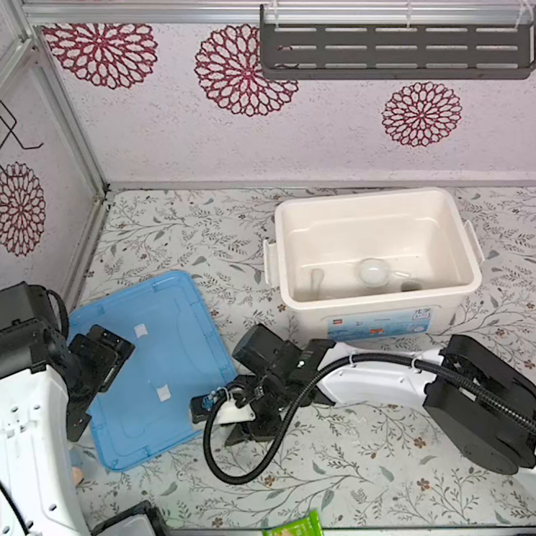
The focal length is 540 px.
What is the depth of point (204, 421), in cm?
73.8
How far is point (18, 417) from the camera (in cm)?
46.6
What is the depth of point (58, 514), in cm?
41.4
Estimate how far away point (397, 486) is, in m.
0.83
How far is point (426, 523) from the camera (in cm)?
79.5
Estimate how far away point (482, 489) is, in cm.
82.4
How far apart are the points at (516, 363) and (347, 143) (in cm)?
58.4
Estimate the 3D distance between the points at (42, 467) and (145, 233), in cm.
76.2
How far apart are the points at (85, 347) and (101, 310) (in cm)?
34.5
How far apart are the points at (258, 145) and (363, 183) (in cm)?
25.8
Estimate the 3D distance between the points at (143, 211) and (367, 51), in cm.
60.1
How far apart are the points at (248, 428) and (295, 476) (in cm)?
12.6
